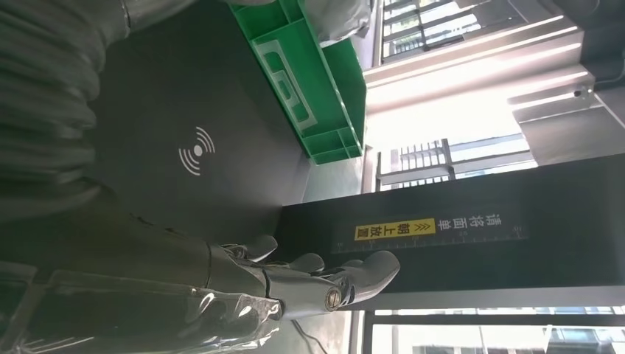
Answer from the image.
Report the depth value at the point at (98, 141). Answer in cm. No need to be exact.
Answer: Seen from the camera, the point at (98, 141) lies at a depth of 24 cm.
How far is the point at (106, 179) located from the point at (98, 141)? Answer in cm. No need to be exact.
Answer: The distance separating the point at (106, 179) and the point at (98, 141) is roughly 3 cm.
i need the depth for the point at (106, 179)
Answer in cm. No need to be exact.
Answer: Relative to the camera, the point at (106, 179) sits at a depth of 24 cm.
